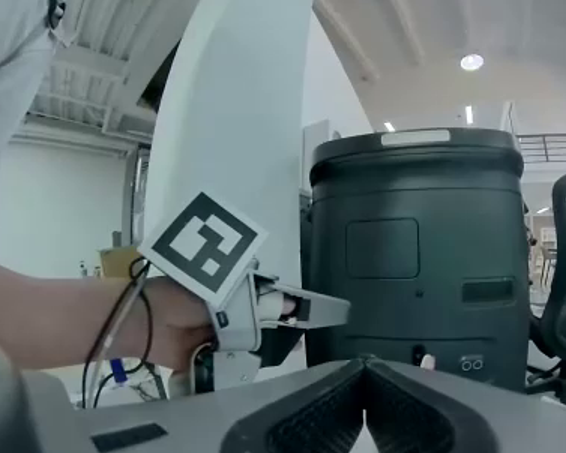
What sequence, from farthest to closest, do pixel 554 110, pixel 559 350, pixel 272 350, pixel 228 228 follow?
pixel 554 110 → pixel 559 350 → pixel 272 350 → pixel 228 228

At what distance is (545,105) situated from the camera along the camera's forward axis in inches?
107.87

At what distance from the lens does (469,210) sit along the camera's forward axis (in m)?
0.35

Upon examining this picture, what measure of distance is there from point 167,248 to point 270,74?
1.474ft

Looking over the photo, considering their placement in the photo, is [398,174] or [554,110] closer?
[398,174]

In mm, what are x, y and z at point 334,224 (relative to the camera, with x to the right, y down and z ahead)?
(111, -6, 499)

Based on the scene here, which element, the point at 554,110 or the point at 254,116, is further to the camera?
the point at 554,110

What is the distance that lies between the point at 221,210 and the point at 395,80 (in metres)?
6.75

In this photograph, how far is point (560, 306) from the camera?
33.8cm

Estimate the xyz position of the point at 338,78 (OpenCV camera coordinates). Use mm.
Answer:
(562, -1841, 2544)

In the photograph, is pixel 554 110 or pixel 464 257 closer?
pixel 464 257

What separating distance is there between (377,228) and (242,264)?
0.35 m

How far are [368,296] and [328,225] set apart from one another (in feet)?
0.60

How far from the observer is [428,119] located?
16.288ft

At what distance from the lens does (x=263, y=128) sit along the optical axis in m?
0.44

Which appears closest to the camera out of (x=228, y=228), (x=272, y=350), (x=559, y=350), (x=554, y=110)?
(x=228, y=228)

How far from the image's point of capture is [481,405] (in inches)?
1.54

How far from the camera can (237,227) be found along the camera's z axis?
16.7cm

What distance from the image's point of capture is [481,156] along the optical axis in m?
0.33

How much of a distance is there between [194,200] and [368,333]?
1.411ft

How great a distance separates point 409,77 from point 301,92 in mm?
6223

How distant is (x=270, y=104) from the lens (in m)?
0.45

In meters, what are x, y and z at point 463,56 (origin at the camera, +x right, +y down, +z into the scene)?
(3.702, -4.214, 3.535)
